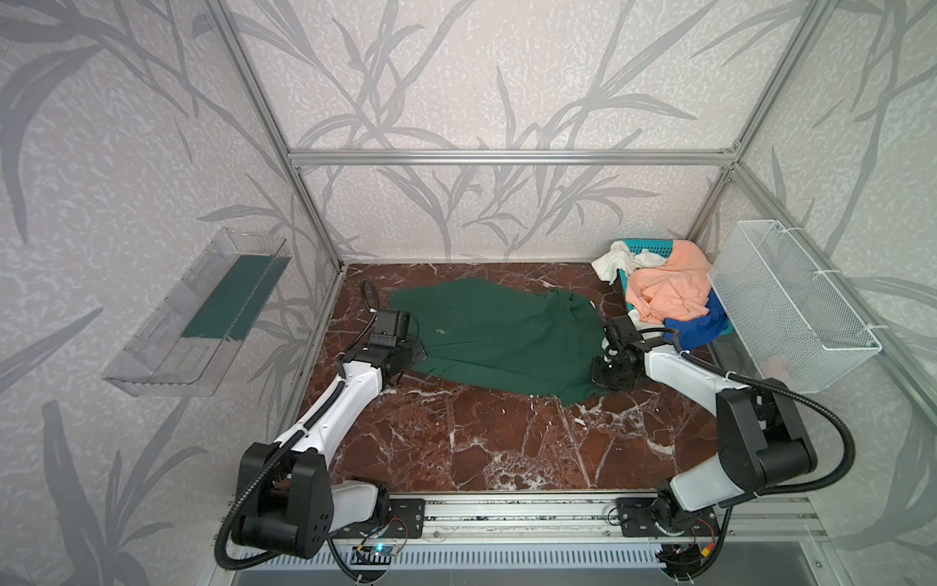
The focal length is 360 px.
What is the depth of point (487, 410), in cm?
90.7
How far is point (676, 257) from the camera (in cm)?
115.8
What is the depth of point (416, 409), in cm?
91.0
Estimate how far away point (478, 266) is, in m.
1.241
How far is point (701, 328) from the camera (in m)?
0.921
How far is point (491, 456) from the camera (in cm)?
83.6
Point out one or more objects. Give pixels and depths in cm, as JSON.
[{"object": "teal plastic laundry basket", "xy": [663, 248], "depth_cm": 117.3}, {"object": "peach pink t-shirt", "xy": [677, 289], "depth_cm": 103.5}]
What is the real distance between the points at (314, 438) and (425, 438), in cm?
45.1
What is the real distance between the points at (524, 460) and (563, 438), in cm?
10.9
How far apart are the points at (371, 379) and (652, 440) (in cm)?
67.9
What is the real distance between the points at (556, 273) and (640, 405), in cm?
49.0
